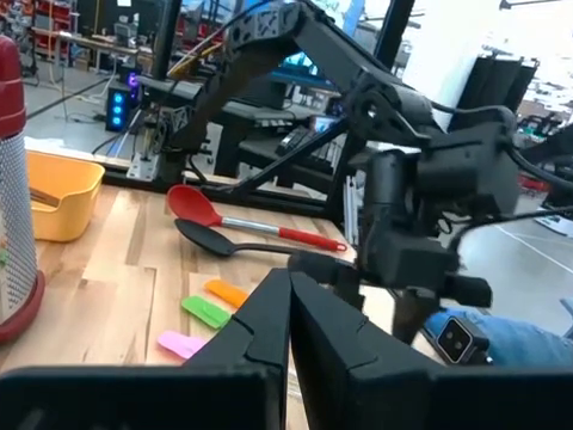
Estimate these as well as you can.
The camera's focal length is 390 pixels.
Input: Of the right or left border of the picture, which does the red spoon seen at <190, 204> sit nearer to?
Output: left
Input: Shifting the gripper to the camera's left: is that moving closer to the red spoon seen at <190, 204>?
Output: yes
